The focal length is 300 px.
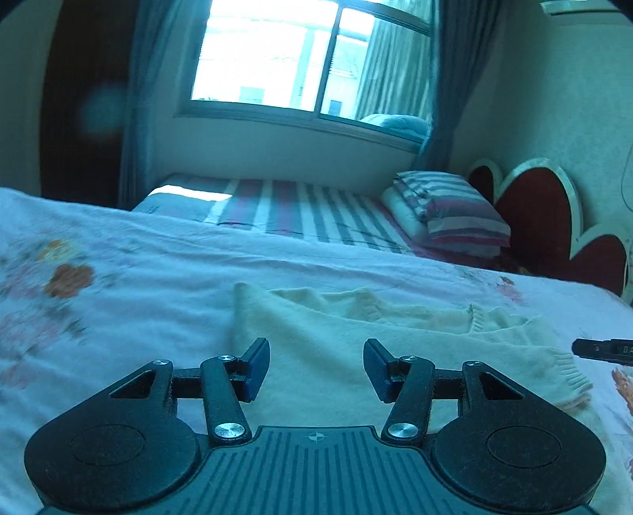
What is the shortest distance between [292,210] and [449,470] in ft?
4.686

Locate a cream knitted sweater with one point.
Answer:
[356,345]

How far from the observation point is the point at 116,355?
0.186 meters

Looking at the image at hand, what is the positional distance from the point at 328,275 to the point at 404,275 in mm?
111

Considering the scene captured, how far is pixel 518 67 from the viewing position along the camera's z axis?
1.291 m

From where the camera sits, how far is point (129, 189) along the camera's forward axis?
4.969 ft

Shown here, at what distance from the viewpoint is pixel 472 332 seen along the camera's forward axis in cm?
30.3

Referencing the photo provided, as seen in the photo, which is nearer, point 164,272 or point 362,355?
point 362,355

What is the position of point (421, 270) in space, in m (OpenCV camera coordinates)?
(0.152, -0.008, 0.418)

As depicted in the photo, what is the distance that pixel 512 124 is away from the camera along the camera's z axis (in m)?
1.469

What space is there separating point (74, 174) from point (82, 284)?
2078 millimetres

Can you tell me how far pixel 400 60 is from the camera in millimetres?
1687

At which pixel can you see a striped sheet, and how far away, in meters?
[301,210], 1.427 meters

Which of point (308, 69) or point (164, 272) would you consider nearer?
point (164, 272)

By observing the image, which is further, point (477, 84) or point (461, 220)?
point (477, 84)

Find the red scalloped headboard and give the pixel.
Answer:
(546, 222)

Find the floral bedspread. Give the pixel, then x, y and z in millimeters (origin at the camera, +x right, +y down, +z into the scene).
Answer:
(119, 285), at (-201, 10, 252)

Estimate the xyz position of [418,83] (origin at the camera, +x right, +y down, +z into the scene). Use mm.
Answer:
(727, -1389, 1730)

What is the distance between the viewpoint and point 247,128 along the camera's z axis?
63.98 inches

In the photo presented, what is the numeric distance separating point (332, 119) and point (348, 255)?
1610 millimetres

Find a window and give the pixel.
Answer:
(301, 63)

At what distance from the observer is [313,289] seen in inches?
11.96
